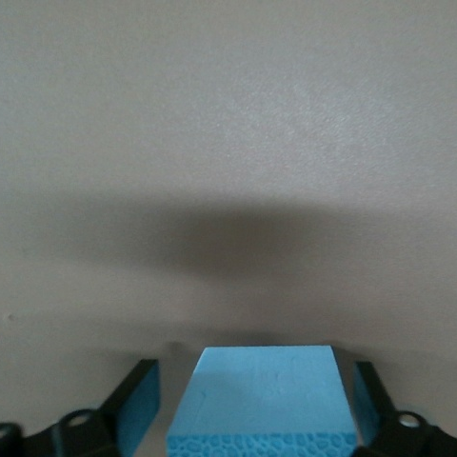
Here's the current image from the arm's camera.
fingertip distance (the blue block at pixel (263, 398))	3.0 centimeters
